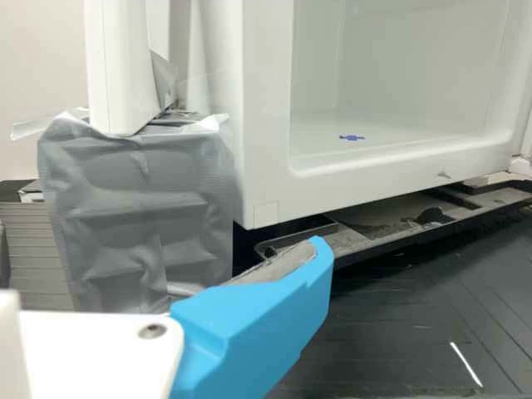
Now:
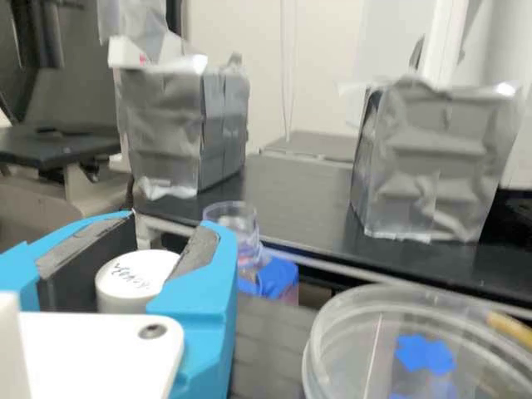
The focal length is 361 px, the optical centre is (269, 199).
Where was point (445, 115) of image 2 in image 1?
[139, 166]
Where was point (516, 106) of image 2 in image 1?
[225, 142]
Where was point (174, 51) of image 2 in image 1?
out of view
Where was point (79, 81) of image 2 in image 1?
out of view
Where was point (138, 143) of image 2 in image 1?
out of view
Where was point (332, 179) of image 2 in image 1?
hidden
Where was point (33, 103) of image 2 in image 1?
out of view
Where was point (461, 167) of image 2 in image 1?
[184, 225]
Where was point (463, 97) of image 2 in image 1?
[154, 141]
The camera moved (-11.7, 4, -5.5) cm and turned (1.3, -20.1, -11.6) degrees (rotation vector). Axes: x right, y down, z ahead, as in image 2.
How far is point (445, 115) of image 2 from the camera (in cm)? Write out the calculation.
In image 1: (139, 166)
Lens distortion: small
With the camera's turn undone = (139, 166) rotated by (-1.3, 20.1, 11.6) degrees = (278, 164)
Disparity in x = 278 - 445 = -167 px
Pixels from centre = 278 - 269 = 9 px
Depth = (focal length * move right - pixels from centre * move ahead) / disparity = (361 * (-11.7) - 9 * (-5.5)) / (-167) = (-4223.7 - (-49.5)) / (-167) = -4174.2 / (-167) = 25.0 cm
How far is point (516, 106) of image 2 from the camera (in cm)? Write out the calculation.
In image 1: (225, 142)
Lens distortion: small
With the camera's turn undone = (225, 142) rotated by (-1.3, 20.1, 11.6) degrees = (364, 154)
Disparity in x = 364 - 516 = -152 px
Pixels from centre = 364 - 269 = 95 px
Depth = (focal length * move right - pixels from centre * move ahead) / disparity = (361 * (-11.7) - 95 * (-5.5)) / (-152) = (-4223.7 - (-522.5)) / (-152) = -3701.2 / (-152) = 24.3 cm
